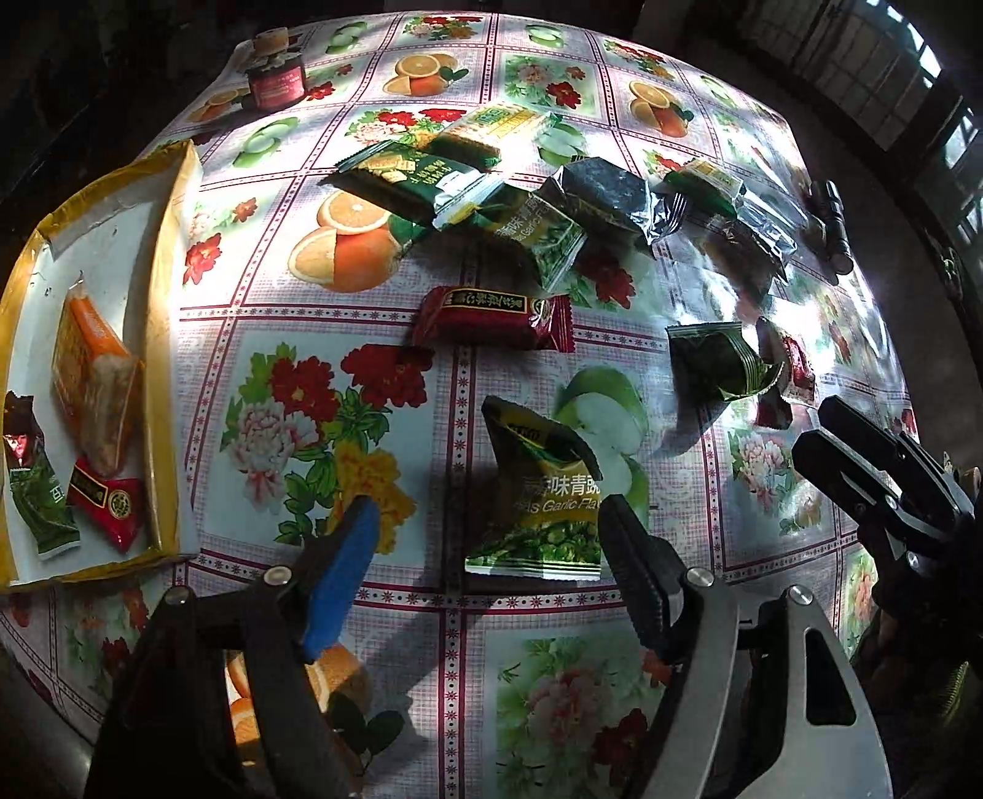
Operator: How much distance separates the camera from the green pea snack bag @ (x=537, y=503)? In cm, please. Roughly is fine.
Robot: The camera is 12cm from the green pea snack bag @ (x=537, y=503).
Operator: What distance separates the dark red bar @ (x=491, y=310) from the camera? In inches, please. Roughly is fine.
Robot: The camera is 6in from the dark red bar @ (x=491, y=310).
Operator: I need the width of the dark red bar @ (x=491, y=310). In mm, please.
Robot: roughly 24mm
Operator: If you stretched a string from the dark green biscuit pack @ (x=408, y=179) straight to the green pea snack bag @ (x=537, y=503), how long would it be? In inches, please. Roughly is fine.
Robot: Best guess: 8in.
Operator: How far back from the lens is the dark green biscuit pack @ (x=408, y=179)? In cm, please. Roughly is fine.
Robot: Around 20cm.
